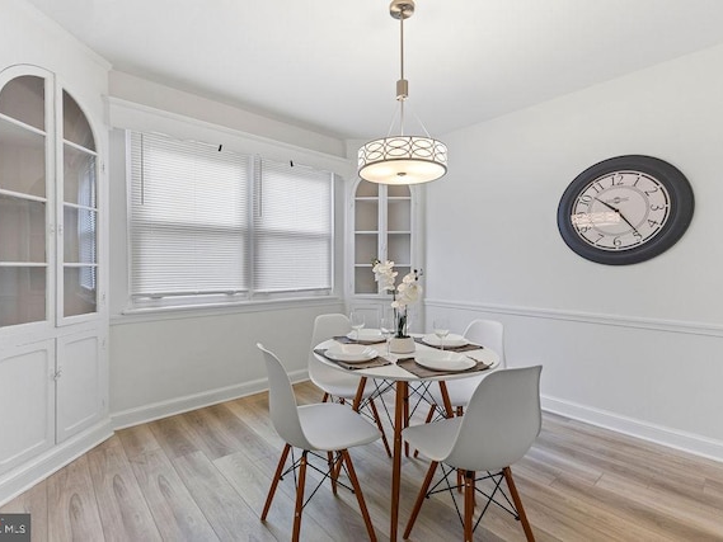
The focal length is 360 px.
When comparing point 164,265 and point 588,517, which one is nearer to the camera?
point 588,517

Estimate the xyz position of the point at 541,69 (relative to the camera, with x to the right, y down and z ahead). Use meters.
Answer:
(1.33, -1.49, 2.69)

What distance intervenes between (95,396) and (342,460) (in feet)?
6.11

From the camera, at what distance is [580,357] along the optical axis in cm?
304

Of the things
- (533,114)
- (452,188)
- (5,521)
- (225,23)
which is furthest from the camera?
(452,188)

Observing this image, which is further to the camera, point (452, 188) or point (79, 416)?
point (452, 188)

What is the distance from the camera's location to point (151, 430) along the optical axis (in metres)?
2.67

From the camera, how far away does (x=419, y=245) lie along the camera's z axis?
418 centimetres

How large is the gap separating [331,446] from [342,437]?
0.30ft

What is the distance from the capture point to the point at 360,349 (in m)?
2.01

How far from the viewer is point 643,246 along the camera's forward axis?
269 centimetres

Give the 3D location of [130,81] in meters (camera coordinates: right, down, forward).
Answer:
(-1.80, -1.47, 2.72)

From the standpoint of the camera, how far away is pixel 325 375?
2547 millimetres

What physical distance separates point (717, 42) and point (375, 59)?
2.22 m

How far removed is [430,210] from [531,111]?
53.6 inches

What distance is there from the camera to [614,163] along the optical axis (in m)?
2.81

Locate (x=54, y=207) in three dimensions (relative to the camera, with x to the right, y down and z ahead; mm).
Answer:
(-1915, -396, 2162)

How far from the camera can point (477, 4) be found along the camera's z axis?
2.00 metres

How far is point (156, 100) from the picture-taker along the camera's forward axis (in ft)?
9.37

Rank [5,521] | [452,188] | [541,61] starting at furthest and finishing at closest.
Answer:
[452,188], [541,61], [5,521]

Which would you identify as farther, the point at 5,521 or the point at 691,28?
the point at 691,28

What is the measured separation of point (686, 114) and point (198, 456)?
405 centimetres

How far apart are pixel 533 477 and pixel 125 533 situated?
2211 millimetres
